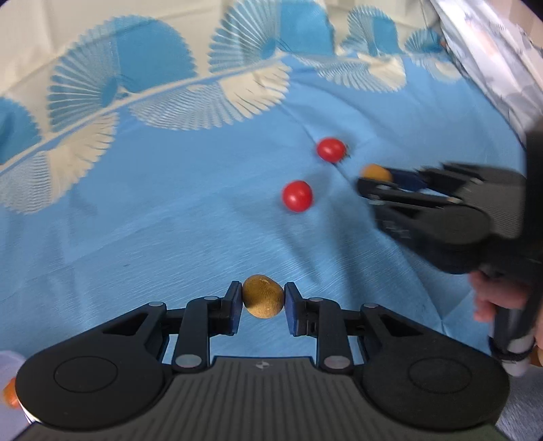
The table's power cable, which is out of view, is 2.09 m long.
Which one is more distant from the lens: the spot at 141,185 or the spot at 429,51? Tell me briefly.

The spot at 429,51, by depth.

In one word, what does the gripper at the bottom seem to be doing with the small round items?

Picking

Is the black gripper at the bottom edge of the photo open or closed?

It is closed around a small orange ball-like item.

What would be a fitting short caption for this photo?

Small round items on blue fabric

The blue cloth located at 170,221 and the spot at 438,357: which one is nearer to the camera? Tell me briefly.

the spot at 438,357

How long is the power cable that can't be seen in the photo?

The power cable is 2.09 m long.

